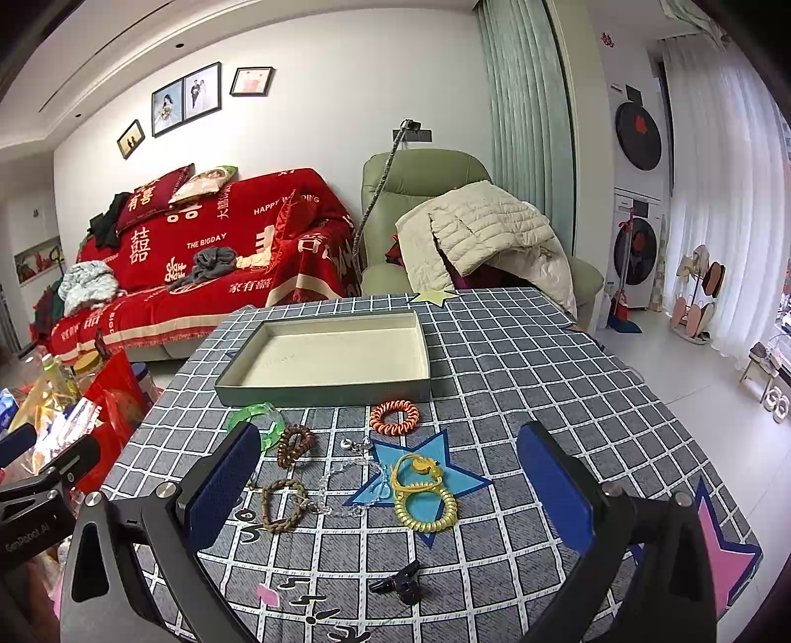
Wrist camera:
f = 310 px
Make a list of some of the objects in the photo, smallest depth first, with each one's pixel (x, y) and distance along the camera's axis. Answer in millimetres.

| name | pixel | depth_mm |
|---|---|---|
| black hair clip | [405, 582] | 166 |
| brown beaded bracelet | [278, 527] | 219 |
| clear beaded bracelet | [382, 490] | 261 |
| yellow coiled hair tie | [421, 464] | 279 |
| brown beaded bracelet | [286, 455] | 297 |
| green bangle | [270, 437] | 328 |
| orange coiled hair tie | [376, 422] | 334 |
| shallow rectangular tray | [357, 358] | 467 |
| cream puffer jacket | [474, 225] | 844 |
| red sofa | [310, 232] | 1296 |
| green leather armchair | [416, 176] | 1409 |

